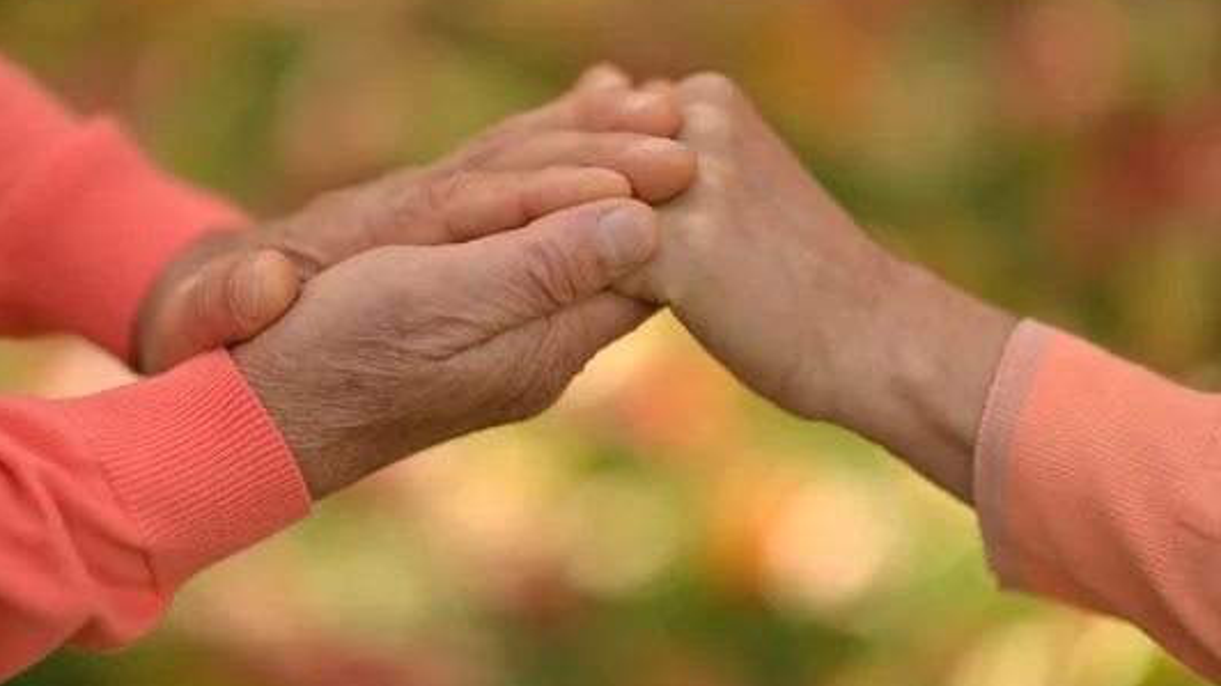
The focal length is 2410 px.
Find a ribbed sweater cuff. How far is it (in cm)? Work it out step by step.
Location: (193, 464)
Opposite edges: (125, 386), (260, 538)
Apparent size = √((260 - 125)² + (538 - 386)²) = 203 px
True size ≈ 6.2 cm
Depth = focal length × true size / apparent size = 2410 × 6.2 / 203 = 73.6 cm
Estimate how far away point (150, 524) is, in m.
0.72
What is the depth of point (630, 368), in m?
1.05
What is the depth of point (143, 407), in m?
0.74
